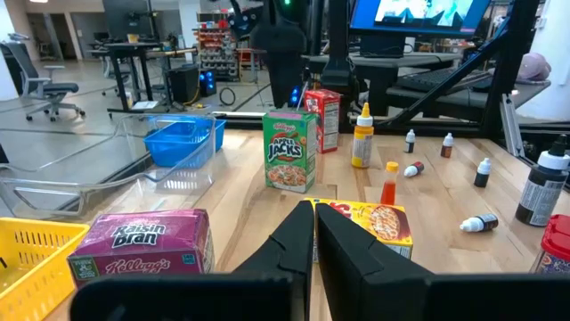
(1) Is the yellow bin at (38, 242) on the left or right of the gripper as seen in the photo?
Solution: left
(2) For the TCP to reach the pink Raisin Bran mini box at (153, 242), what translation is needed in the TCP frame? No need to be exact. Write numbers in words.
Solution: four inches to the left, two inches down and two inches forward
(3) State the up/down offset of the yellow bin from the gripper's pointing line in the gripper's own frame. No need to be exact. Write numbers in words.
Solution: six inches down
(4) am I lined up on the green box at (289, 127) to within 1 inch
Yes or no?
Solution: no
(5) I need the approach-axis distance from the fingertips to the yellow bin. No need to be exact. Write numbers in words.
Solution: seven inches
